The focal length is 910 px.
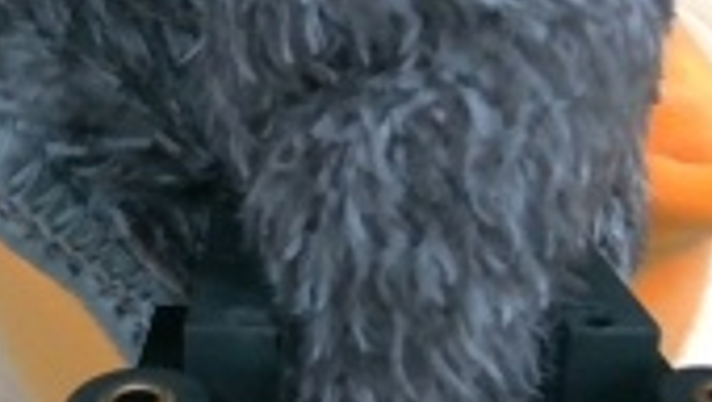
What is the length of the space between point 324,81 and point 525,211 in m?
0.020

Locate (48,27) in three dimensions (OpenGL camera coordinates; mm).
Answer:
(-31, 17, -89)

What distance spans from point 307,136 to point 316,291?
1.4cm

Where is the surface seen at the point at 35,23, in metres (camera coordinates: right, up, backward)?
(-0.032, 0.018, -0.089)

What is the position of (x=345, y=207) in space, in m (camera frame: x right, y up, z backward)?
(-0.001, -0.001, -0.076)

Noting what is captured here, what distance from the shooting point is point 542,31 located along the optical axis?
0.248 feet

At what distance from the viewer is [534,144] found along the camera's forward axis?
76 millimetres

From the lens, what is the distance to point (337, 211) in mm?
77

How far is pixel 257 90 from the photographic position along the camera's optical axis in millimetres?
82

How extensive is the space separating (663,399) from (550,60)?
1.15 inches

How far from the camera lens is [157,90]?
93mm

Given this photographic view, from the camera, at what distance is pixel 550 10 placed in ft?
0.248

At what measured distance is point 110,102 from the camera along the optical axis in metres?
0.092

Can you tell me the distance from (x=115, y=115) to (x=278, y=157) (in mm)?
22

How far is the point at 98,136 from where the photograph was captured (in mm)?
92

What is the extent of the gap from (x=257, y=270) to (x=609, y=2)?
0.126ft

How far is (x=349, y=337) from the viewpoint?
0.076 metres
